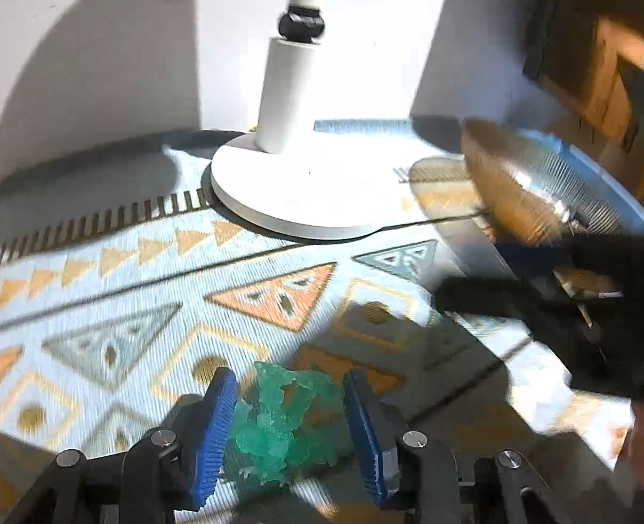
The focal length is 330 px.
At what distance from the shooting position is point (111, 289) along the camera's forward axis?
0.161 m

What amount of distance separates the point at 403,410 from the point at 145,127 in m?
0.311

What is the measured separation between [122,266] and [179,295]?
0.047 meters

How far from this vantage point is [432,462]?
6.5 cm

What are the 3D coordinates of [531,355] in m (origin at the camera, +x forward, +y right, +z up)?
(0.192, 0.152, -0.062)

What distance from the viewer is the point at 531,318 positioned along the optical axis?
0.276 ft

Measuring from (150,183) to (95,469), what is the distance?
0.235m

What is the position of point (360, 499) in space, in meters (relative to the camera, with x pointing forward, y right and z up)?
(0.113, 0.019, -0.101)

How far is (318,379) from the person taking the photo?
13.3 centimetres

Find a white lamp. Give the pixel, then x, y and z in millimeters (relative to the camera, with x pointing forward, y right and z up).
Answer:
(290, 95), at (233, -21, 131)

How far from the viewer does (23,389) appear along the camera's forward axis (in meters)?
0.104

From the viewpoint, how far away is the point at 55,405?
4.17 inches

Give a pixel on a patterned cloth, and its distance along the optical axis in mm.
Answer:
(120,277), 169 mm

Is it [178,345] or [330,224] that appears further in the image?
[330,224]

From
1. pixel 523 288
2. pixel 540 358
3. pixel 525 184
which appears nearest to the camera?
pixel 523 288

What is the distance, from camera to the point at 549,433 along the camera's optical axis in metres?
0.150

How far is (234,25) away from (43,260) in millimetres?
251

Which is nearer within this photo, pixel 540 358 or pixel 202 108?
pixel 540 358

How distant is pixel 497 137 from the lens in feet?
1.193
